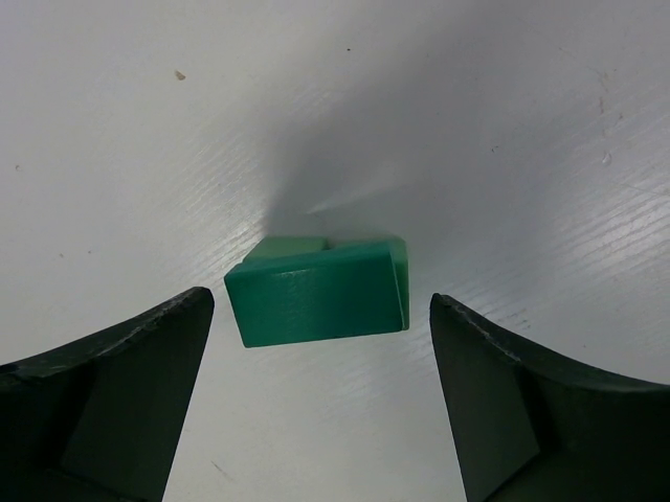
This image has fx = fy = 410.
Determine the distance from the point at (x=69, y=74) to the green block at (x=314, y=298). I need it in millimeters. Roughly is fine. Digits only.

144

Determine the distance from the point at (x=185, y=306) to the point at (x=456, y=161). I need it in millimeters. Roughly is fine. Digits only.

117

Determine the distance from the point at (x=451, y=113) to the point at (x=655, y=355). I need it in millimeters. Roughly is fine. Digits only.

142

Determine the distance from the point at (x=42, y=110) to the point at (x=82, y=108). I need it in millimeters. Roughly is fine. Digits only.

19

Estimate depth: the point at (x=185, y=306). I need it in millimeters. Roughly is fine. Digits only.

128

